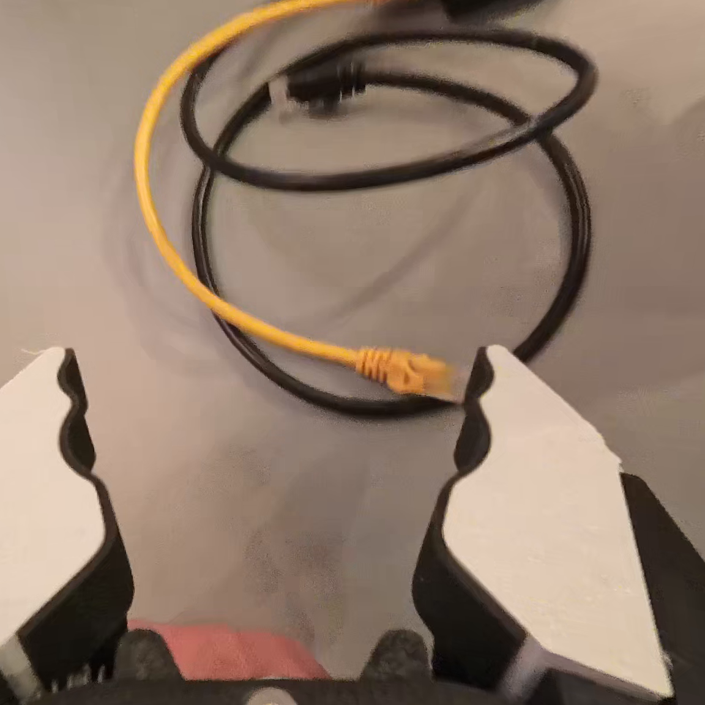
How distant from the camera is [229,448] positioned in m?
0.185

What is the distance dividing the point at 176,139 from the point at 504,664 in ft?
0.739

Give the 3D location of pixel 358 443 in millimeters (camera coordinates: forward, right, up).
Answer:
(187, 0, -35)

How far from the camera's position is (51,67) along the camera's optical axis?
224mm

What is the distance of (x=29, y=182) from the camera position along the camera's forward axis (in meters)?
0.211

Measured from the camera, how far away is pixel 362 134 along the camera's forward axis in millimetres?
215

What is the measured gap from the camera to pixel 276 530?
17.9 centimetres

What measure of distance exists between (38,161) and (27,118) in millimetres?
25

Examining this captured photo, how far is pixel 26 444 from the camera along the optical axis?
0.261 ft

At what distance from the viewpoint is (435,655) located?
166 mm

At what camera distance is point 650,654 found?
0.063 metres

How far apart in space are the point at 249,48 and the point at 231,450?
7.06 inches

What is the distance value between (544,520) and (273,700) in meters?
0.049

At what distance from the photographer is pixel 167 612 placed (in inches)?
6.75

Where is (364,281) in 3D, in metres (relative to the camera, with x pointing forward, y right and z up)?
(0.201, 0.002, 0.028)

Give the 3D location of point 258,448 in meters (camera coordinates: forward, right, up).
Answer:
(0.186, -0.038, -0.038)
